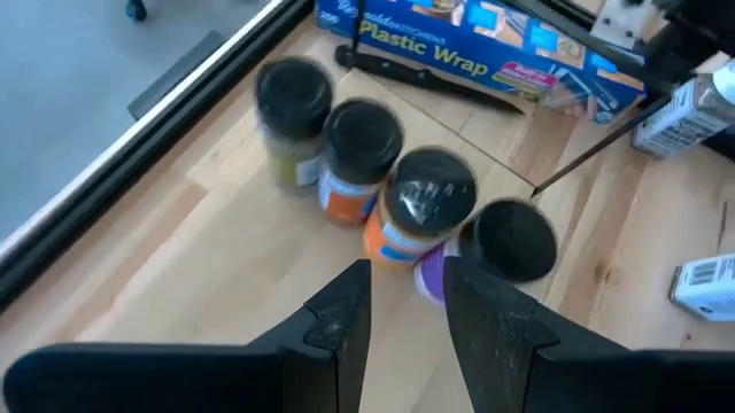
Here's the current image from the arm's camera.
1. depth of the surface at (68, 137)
about 1134 millimeters
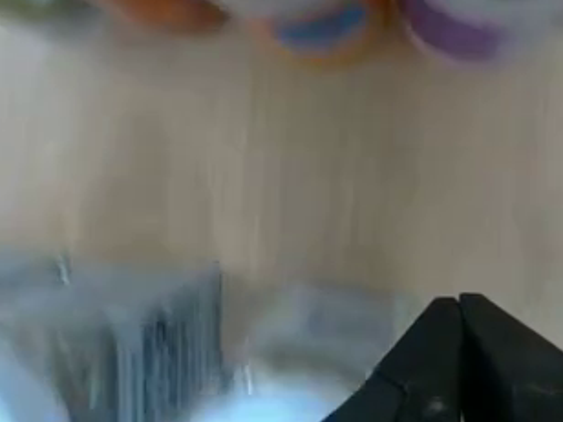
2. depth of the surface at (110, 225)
about 221 millimeters
